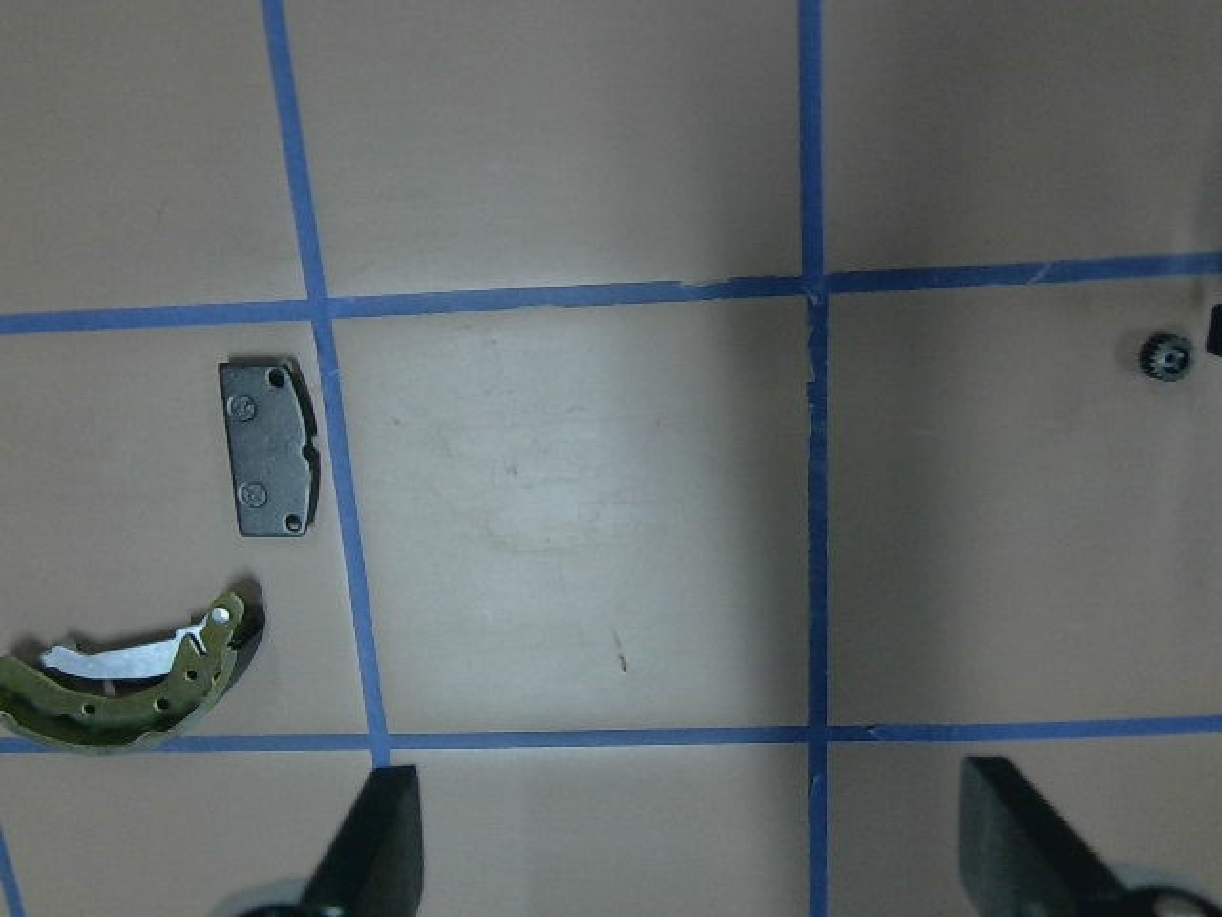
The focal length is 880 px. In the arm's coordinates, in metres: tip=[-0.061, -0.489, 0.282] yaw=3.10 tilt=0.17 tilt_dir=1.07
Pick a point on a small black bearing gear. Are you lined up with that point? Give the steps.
Small black bearing gear: at (1169, 352)
Going straight down, the gripper lands at: (684, 431)
Error right in the picture ≈ 0.226 m
Error up in the picture ≈ 0.040 m
Picture right, in the arm's axes = (cos(yaw), sin(yaw)) = (cos(3.10), sin(3.10)) = (-0.999, 0.042)
Picture up, in the arm's axes = (-sin(yaw), cos(yaw)) = (-0.042, -0.999)
Move = error right × picture right + error up × picture up = 0.226 × (-0.999, 0.042) + 0.040 × (-0.042, -0.999) = (-0.227, -0.030) m
Goal = tip + move = (-0.061, -0.489) + (-0.227, -0.030) = (-0.288, -0.519) m
Distance to move = √((-0.227)² + (-0.030)²) = 0.229 m
Lined up (within 0.02 m)? 0.229 ≥ 0.02, so no
